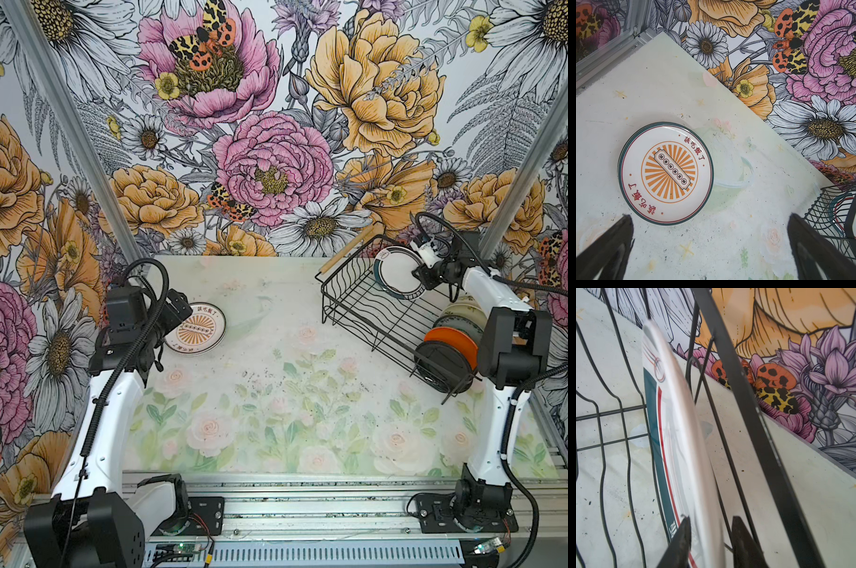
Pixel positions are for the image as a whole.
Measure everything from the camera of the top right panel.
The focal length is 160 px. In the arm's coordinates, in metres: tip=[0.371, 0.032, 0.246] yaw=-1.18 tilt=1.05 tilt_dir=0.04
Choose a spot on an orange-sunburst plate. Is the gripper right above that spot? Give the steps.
Orange-sunburst plate: at (665, 173)
Where the gripper would land: (640, 225)
Offset right in the picture ~ 0.024 m
Offset up in the picture ~ 0.083 m
Picture right, in the arm's axes = (cos(yaw), sin(yaw)) = (cos(-1.18), sin(-1.18)) = (0.381, -0.925)
Picture up, in the arm's axes = (-sin(yaw), cos(yaw)) = (0.925, 0.381)
Move = offset right * picture right + offset up * picture up = 0.024 * (0.381, -0.925) + 0.083 * (0.925, 0.381) = (0.086, 0.009) m
Target = tip + move = (0.371, 0.032) + (0.086, 0.009) = (0.457, 0.041) m
Distance to move = sqrt(0.086**2 + 0.009**2) = 0.086 m
Lined up (within 0.02 m)? 0.086 >= 0.02, so no
